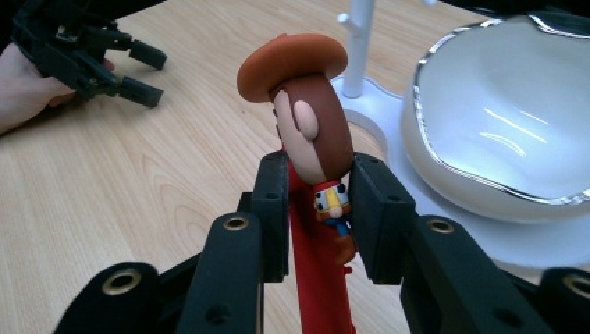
Q1. Guess how far pixel column 32, row 75 is from the lens. Answer in cm. No need to be exact. Reply in plain English.
A1. That's 29 cm.

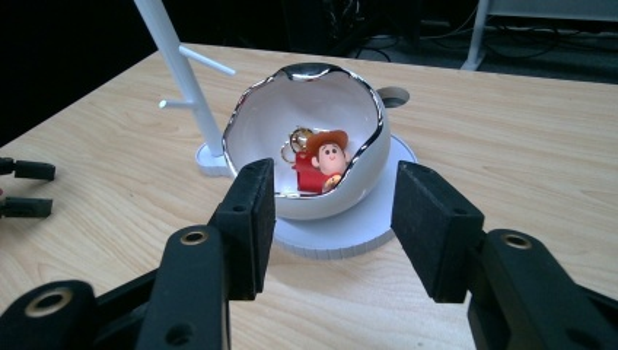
Q2. Guess how far pixel column 518, row 191 is from the lens. Answer in cm. No need to be exact. Reply in plain English.
A2. That's 28 cm.

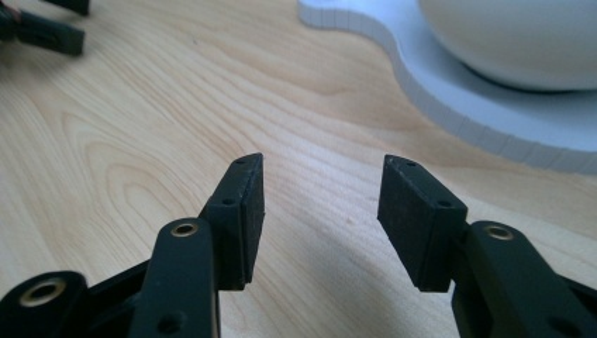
Q3. Guess how far pixel column 296, row 76 is from the lens. Answer in cm. No need to be exact. Reply in plain English.
A3. That's 20 cm.

